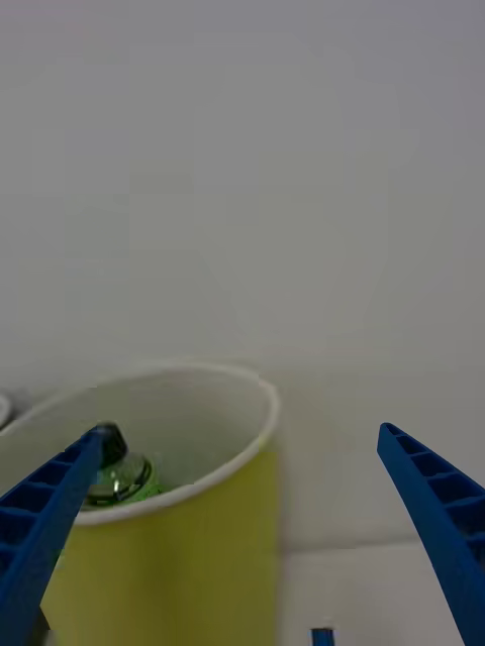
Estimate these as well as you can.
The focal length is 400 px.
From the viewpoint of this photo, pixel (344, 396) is 37.3 centimetres away.
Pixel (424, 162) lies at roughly 30.9 centimetres from the camera.
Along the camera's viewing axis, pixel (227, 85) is 28.7 centimetres out.
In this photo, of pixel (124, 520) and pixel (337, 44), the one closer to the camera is pixel (124, 520).
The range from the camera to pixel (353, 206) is 31.8 centimetres.
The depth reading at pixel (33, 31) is 27.3 centimetres.
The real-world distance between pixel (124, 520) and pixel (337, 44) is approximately 33.6 centimetres.
